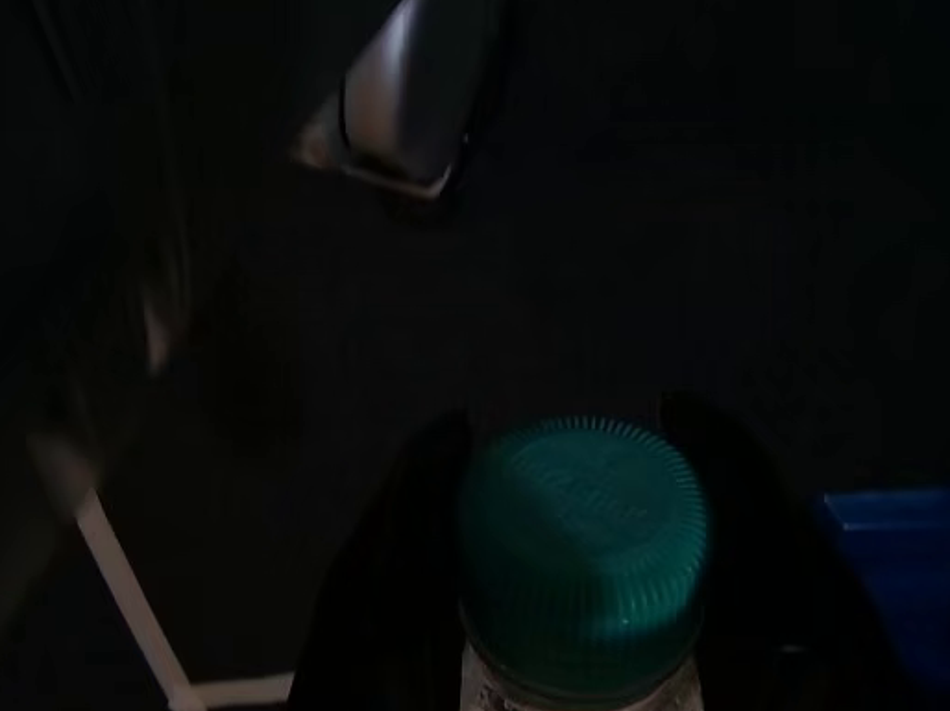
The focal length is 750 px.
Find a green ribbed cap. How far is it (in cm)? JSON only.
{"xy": [583, 512], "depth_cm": 7.3}
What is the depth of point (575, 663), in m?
0.068
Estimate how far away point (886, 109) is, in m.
0.544
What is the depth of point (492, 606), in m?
0.072
